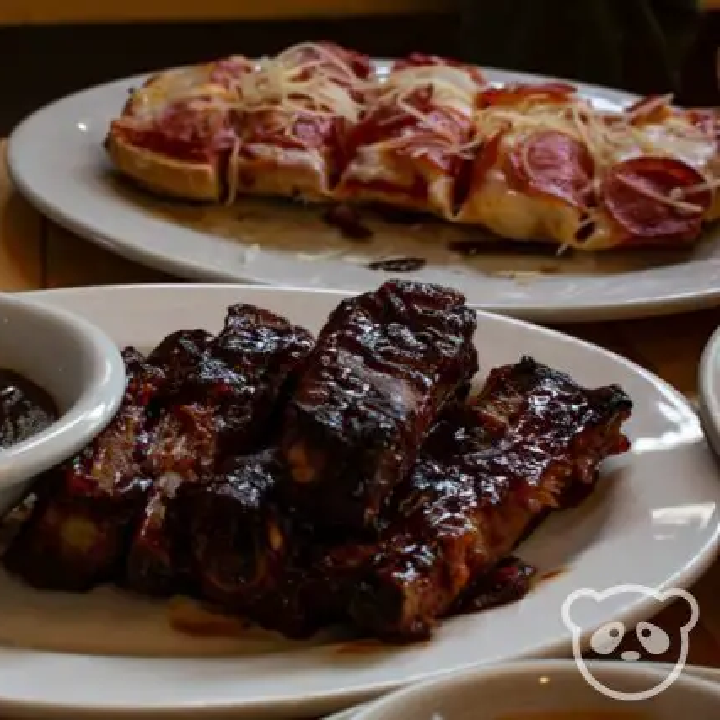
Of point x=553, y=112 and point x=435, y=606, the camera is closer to point x=435, y=606.
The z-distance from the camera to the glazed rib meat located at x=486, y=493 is 22.4 inches.
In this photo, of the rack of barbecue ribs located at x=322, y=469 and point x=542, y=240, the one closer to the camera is the rack of barbecue ribs located at x=322, y=469.
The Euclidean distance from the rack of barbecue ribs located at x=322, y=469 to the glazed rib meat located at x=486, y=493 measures 2.1 inches.
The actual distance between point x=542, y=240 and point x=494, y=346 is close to 5.6 inches.
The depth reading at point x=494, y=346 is 25.8 inches.
